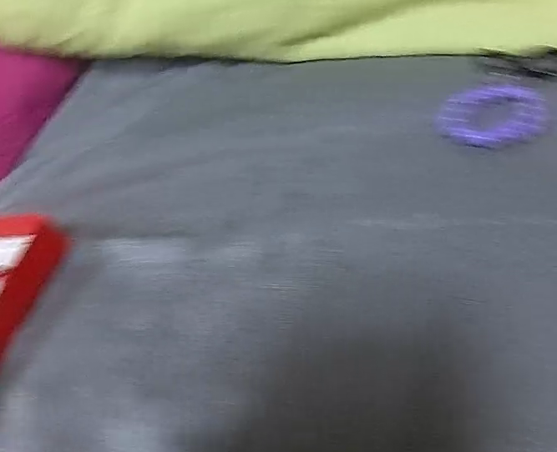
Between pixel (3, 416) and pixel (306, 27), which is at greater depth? pixel (306, 27)
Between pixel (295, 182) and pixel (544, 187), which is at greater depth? pixel (295, 182)
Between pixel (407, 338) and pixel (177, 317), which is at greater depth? pixel (177, 317)
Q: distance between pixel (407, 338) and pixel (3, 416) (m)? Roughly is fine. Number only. 0.23
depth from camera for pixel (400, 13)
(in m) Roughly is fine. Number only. 0.38
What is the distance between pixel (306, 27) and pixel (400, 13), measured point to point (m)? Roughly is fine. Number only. 0.08
